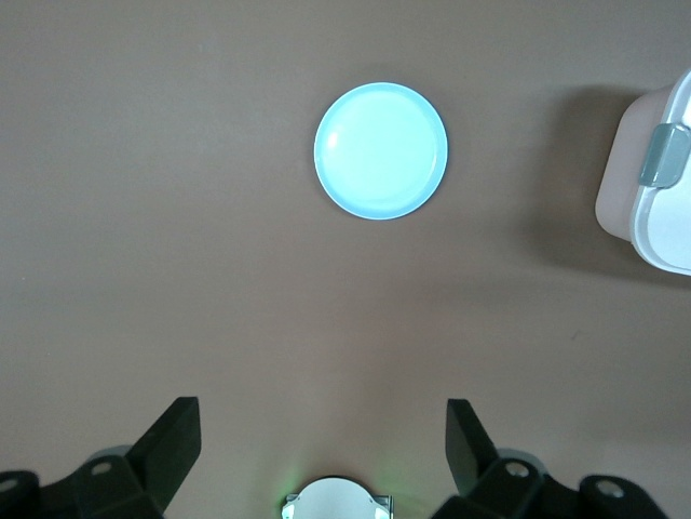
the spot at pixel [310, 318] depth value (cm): 66
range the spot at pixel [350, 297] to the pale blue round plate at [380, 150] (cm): 22
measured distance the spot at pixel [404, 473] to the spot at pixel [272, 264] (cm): 43
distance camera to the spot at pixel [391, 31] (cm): 56
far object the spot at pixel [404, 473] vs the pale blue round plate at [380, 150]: spot at pixel [404, 473]
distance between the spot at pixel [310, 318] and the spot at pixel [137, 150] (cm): 36
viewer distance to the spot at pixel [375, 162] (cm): 60
